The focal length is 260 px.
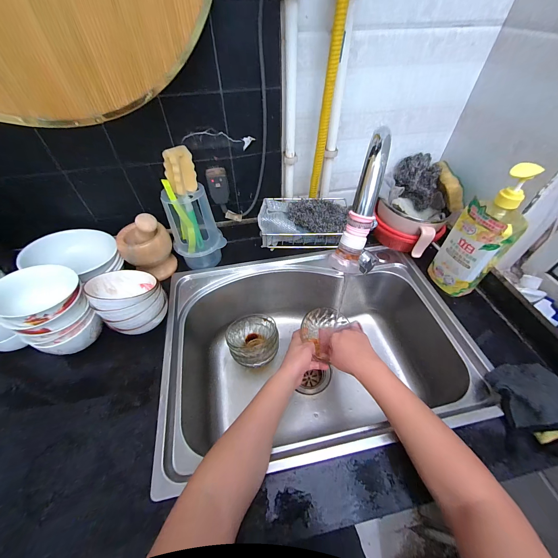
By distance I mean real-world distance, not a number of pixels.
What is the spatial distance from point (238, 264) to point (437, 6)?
2.002 feet

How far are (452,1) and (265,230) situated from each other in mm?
493

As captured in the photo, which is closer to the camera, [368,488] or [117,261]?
[368,488]

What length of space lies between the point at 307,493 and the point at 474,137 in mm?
737

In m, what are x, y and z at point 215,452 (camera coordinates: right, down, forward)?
(-0.080, 0.219, 0.324)

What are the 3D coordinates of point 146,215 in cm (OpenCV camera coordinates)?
(-25.8, -12.4, 49.9)

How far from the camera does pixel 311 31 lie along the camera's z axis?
16.46 inches

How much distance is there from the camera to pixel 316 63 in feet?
1.480

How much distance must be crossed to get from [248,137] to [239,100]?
64 mm

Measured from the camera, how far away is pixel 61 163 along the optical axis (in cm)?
49.2

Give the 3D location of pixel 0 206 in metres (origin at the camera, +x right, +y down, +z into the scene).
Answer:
(-0.557, -0.145, 0.513)

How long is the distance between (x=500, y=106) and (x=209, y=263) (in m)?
0.682

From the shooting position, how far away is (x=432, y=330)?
58.9 cm

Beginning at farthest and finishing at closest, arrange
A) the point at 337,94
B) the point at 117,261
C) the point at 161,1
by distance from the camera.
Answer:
the point at 117,261 > the point at 337,94 > the point at 161,1

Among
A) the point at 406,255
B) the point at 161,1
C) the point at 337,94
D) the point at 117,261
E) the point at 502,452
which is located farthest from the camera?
the point at 406,255

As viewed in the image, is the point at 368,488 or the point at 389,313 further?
the point at 389,313

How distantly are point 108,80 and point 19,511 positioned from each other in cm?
60.4

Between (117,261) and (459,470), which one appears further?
(117,261)

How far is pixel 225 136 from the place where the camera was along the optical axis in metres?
0.511

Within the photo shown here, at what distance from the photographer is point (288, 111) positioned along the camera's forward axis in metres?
0.480

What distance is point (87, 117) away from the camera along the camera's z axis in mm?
346

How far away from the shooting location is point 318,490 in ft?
1.150

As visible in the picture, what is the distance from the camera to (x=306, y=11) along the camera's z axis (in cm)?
40.0
